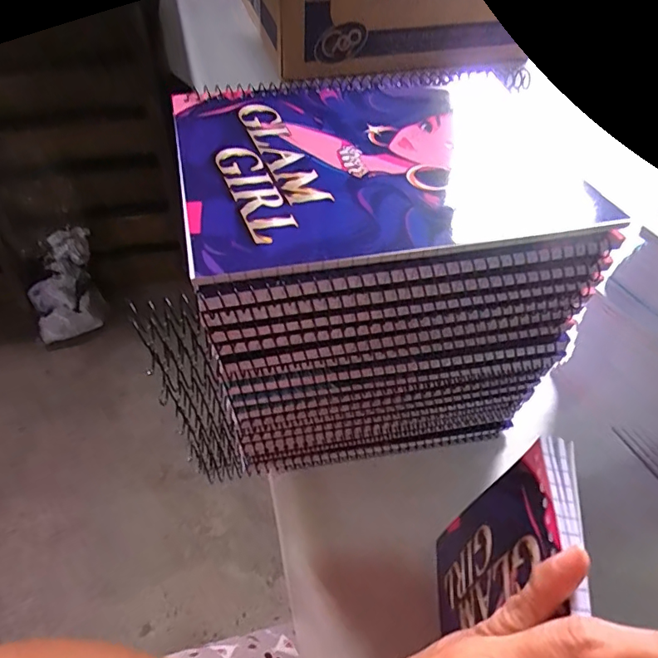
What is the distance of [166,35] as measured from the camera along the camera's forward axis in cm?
109.7

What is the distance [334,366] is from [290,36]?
0.57 meters

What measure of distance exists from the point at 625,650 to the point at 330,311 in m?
0.15

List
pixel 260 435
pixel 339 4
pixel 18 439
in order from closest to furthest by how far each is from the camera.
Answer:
pixel 260 435 < pixel 339 4 < pixel 18 439

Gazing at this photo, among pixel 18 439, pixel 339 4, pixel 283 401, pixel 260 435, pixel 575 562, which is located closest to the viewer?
pixel 575 562

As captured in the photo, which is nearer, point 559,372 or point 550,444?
point 550,444

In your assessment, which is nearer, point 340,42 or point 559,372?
point 559,372

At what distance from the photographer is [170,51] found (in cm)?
116.1

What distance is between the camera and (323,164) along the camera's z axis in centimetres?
24.4

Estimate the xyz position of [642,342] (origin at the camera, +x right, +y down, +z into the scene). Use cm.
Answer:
(19.7, 0.9, 31.0)

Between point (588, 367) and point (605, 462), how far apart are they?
0.233 ft

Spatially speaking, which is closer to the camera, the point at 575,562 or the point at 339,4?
the point at 575,562

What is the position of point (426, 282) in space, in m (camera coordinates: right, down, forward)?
(0.043, -0.020, 0.217)

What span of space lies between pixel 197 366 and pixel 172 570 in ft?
3.24

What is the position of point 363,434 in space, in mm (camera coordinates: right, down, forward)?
(23, 69, 325)

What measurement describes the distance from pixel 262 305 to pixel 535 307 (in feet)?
0.47

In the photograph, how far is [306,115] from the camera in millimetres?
272

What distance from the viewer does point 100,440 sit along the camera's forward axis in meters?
1.10

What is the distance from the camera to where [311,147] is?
25.5cm

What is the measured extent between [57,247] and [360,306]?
1.26m

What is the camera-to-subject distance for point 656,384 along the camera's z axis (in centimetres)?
31.7

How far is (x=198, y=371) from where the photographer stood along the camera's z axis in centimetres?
23.2

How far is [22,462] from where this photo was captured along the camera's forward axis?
112.3 cm
